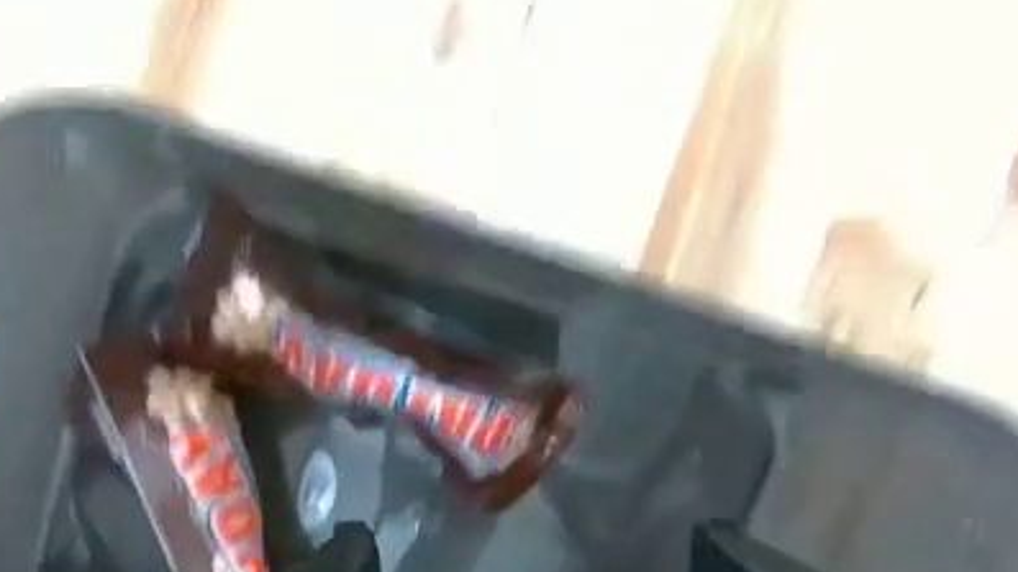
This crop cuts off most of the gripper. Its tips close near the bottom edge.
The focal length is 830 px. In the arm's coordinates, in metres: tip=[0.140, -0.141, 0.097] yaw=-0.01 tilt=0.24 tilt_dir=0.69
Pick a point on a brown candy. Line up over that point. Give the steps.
Brown candy: at (265, 332)
Where the gripper would land: (454, 442)
Gap right in the image: about -0.038 m
Gap up in the image: about 0.024 m
Image right, in the arm's axes = (cos(yaw), sin(yaw)) = (cos(-0.01), sin(-0.01)) = (1.000, -0.010)
Image up, in the arm's axes = (-sin(yaw), cos(yaw)) = (0.010, 1.000)
Move = gap right * image right + gap up * image up = -0.038 * (1.000, -0.010) + 0.024 * (0.010, 1.000) = (-0.038, 0.024) m
Target = tip + move = (0.140, -0.141) + (-0.038, 0.024) = (0.102, -0.117) m
Length of the move = sqrt((-0.038)^2 + 0.024^2) = 0.045 m
Lined up before moving (within 0.02 m)? 0.045 >= 0.02, so no
